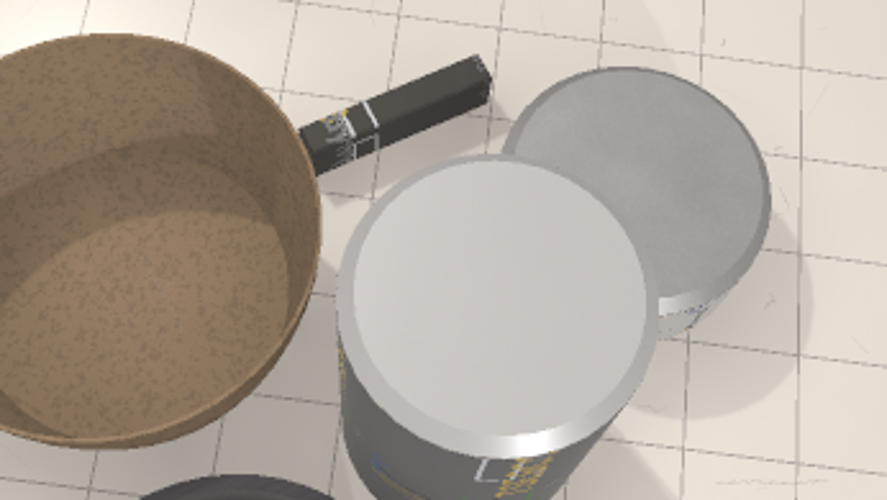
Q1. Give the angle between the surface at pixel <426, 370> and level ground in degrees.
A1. 0 degrees

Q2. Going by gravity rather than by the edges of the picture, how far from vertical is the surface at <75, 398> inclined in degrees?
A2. 90 degrees

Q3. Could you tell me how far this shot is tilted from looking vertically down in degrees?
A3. 23 degrees

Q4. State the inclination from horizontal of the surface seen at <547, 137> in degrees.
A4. 0 degrees

